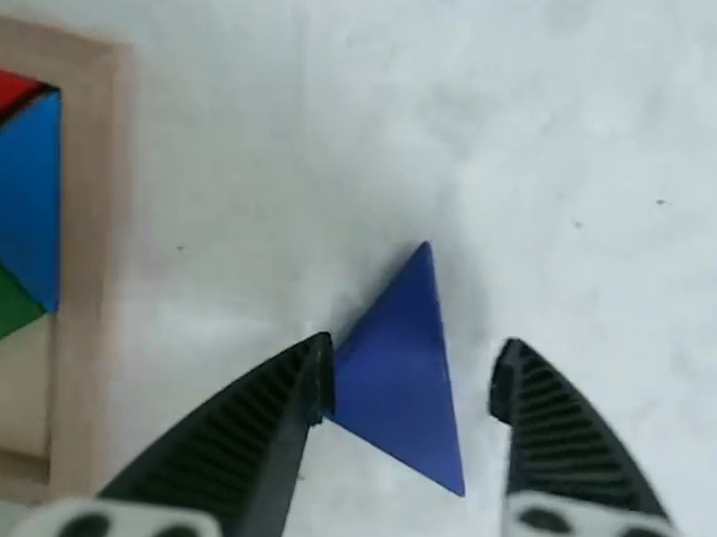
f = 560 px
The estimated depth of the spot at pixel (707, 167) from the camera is 4.3 inches.
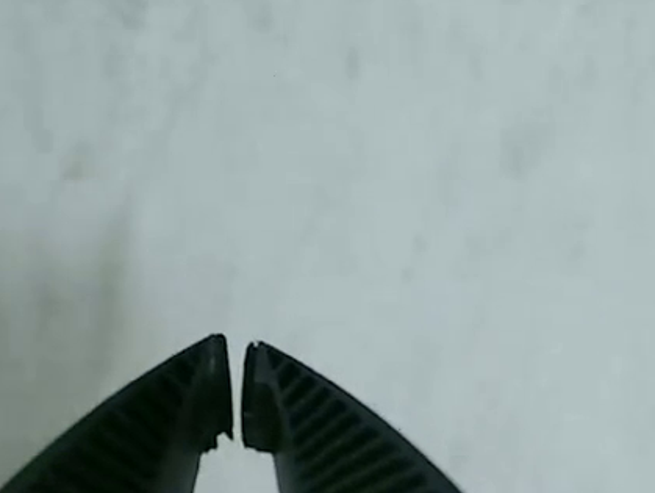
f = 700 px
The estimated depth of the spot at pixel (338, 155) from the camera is 7.6 inches.
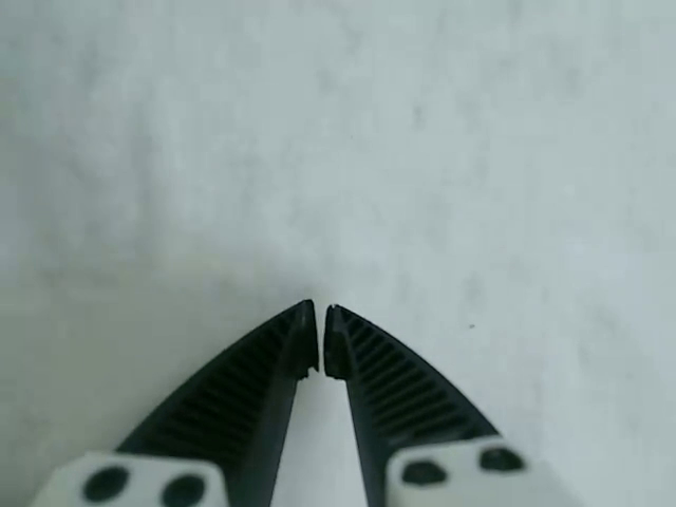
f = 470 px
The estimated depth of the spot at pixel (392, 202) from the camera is 6.5 inches.
